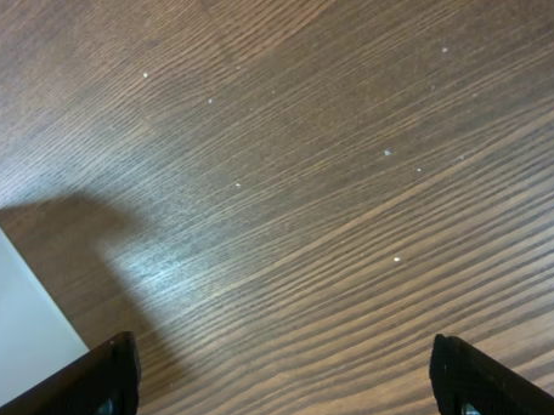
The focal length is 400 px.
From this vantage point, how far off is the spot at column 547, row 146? 0.219 m.
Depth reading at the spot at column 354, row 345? 0.264 m.
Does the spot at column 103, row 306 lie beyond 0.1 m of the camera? Yes.
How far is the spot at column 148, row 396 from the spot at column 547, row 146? 0.328 m.
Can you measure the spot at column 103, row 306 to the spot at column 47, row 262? 0.058 m.
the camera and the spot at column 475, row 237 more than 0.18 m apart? Yes.
